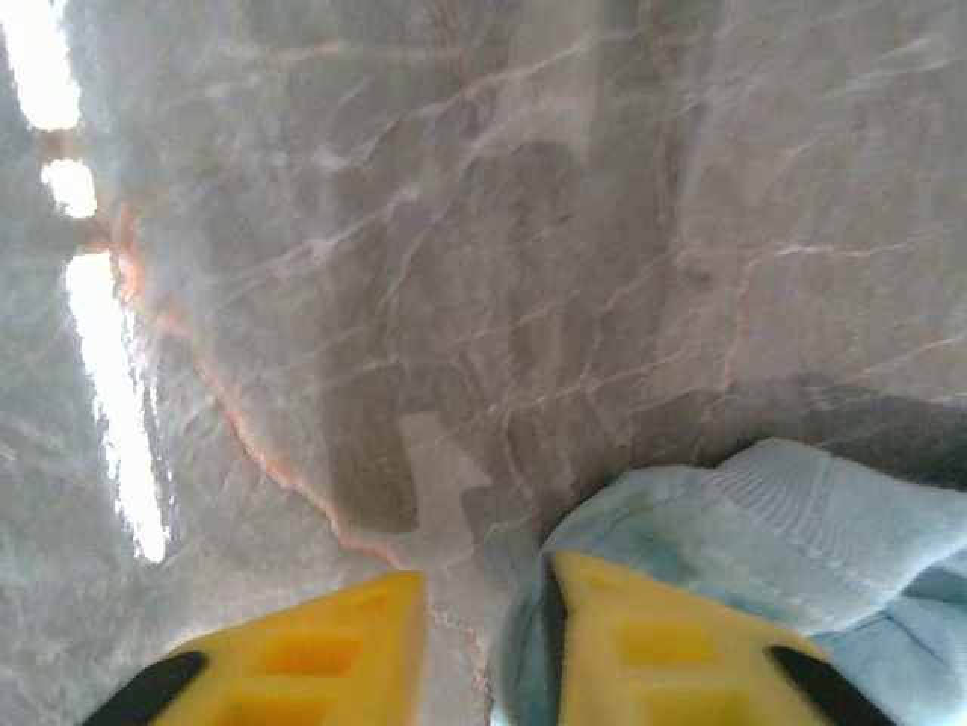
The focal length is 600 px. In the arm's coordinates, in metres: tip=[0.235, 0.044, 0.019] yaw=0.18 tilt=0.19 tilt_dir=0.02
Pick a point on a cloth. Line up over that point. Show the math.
Cloth: at (843, 552)
Where the gripper would land: (472, 534)
Error right in the picture ≈ 0.051 m
Error up in the picture ≈ 0.010 m, after correcting for the viewing angle (in raw pixels, the point is below the landing spot)
Picture right, in the arm's axes = (cos(yaw), sin(yaw)) = (cos(0.18), sin(0.18)) = (0.984, 0.179)
Picture up, in the arm's axes = (-sin(yaw), cos(yaw)) = (-0.179, 0.984)
Move = error right × picture right + error up × picture up = 0.051 × (0.984, 0.179) + 0.010 × (-0.179, 0.984) = (0.048, 0.019) m
Target = tip + move = (0.235, 0.044) + (0.048, 0.019) = (0.283, 0.063) m
Length of the move = √(0.048² + 0.019²) = 0.052 m
Lined up to begin with (within 0.02 m)? 0.052 ≥ 0.02, so no
